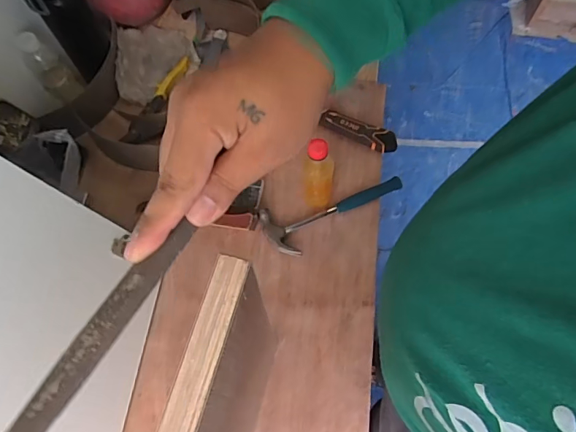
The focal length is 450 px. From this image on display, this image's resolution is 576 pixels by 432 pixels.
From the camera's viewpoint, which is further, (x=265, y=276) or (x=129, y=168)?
(x=129, y=168)

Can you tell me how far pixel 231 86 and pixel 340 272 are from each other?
0.55 meters

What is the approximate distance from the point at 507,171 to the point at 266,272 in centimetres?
53.0

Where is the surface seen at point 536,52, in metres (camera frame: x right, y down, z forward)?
(0.902, -0.593, 1.555)

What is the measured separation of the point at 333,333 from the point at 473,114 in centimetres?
121.2

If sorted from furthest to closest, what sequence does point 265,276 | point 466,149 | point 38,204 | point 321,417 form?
point 466,149 > point 265,276 > point 321,417 > point 38,204

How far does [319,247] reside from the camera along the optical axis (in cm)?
77.1

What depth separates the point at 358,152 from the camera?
81.7cm

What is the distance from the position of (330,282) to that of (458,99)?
1.18 m

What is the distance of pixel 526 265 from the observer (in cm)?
23.3

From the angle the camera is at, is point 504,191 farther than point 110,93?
No

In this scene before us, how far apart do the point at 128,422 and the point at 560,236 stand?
2.202 feet

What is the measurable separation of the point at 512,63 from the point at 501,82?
77mm

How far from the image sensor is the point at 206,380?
25.0cm

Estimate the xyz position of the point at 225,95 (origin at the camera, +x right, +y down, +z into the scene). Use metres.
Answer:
(-0.032, -0.062, 0.234)

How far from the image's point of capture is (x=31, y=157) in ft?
2.47

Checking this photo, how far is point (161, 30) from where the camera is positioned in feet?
3.17

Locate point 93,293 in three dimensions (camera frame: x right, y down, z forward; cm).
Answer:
(-26.3, 10.6, 62.8)

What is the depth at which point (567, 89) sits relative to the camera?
0.778 feet

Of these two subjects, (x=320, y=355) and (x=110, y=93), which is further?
(x=110, y=93)

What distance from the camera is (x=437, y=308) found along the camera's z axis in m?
0.30

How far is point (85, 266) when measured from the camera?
61.9 cm

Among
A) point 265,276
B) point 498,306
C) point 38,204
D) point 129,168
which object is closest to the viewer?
point 498,306
